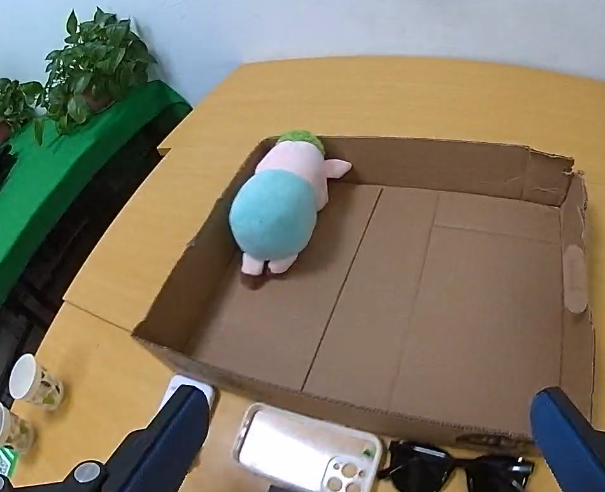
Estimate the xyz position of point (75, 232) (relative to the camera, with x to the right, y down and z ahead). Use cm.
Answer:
(-77.6, -5.9, 116.8)

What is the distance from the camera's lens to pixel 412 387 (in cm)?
35.2

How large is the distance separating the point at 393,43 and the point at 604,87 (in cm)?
48.9

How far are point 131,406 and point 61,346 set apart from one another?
20.9cm

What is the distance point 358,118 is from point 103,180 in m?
0.961

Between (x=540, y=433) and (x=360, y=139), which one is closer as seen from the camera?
(x=540, y=433)

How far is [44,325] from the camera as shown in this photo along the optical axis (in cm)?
104.5

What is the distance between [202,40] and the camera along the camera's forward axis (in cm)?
100.4

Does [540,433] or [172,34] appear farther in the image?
[172,34]

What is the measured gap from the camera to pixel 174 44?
104.6cm

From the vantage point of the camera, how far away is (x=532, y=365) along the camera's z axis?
1.065ft

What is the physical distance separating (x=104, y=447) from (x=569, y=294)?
558 millimetres

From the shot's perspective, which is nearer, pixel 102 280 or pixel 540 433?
pixel 540 433

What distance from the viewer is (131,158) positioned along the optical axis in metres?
1.309

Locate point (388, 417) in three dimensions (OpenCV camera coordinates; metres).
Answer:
(0.065, 0.137, 0.286)

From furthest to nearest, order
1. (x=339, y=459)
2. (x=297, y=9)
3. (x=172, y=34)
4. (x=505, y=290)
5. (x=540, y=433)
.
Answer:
1. (x=172, y=34)
2. (x=297, y=9)
3. (x=505, y=290)
4. (x=339, y=459)
5. (x=540, y=433)

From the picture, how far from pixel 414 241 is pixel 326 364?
0.605ft

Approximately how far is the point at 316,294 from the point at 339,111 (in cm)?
40.5

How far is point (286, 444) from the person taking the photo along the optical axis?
0.356 meters

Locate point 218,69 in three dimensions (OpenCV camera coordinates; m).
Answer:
(-0.268, -0.524, 1.074)

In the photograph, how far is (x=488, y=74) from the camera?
699 millimetres

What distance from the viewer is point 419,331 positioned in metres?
0.388

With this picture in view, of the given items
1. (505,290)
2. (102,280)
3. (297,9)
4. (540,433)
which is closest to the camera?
(540,433)
